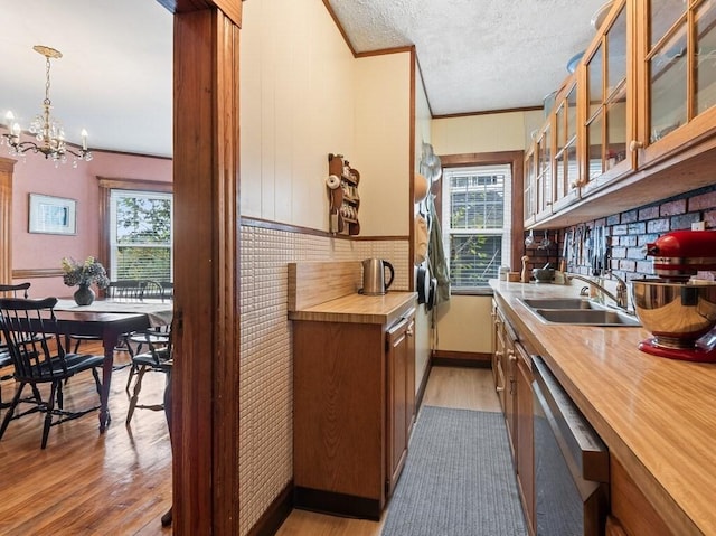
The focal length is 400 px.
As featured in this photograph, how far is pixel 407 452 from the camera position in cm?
227

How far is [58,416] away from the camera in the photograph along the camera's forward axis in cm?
279

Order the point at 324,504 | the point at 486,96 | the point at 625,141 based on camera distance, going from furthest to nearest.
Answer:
1. the point at 486,96
2. the point at 324,504
3. the point at 625,141

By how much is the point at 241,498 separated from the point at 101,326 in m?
1.89

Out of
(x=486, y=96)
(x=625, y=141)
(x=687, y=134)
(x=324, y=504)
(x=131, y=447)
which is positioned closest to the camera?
(x=687, y=134)

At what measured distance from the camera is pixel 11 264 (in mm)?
4324

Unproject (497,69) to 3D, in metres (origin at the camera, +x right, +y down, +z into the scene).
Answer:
(1.12, -1.59, 3.18)

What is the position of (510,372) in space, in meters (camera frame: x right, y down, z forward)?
(0.77, 0.53, 2.01)

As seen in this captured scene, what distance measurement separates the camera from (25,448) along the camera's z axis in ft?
7.66

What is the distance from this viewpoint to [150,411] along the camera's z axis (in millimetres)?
2910

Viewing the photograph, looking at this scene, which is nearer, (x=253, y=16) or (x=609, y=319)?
(x=253, y=16)

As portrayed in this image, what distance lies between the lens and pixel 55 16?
2.38 m

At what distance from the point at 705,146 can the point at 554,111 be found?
186cm

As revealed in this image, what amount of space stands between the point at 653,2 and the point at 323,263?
1619mm

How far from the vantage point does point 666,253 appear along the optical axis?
1099 millimetres

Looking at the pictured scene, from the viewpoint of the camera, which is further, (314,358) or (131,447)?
(131,447)

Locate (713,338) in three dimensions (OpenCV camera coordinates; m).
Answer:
(0.93, 0.19, 1.04)

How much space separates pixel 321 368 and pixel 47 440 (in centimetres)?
192

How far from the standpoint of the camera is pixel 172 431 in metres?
1.36

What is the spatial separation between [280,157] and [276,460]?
1295mm

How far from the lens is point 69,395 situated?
3.22m

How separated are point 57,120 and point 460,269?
14.6ft
